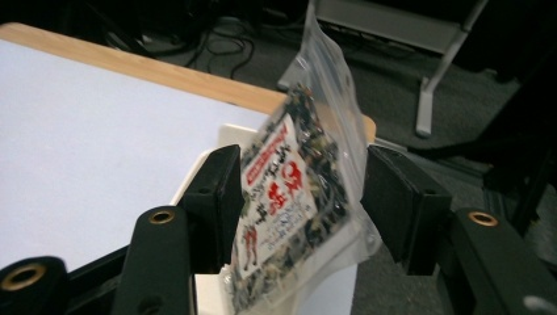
<question>What is the distance between the point at (526, 223) and the point at (373, 184), measured point to point?
1. 2.11 meters 2. 1.25 meters</question>
<answer>2</answer>
<question>Measure how far the point at (212, 15) and the point at (405, 34) are from each other.
1. 2.05 meters 2. 1.11 meters</question>
<answer>2</answer>
<question>Checking: how far is the point at (526, 223) from my camera right now?
1. 0.67 meters 2. 0.99 meters 3. 1.48 meters</question>
<answer>2</answer>
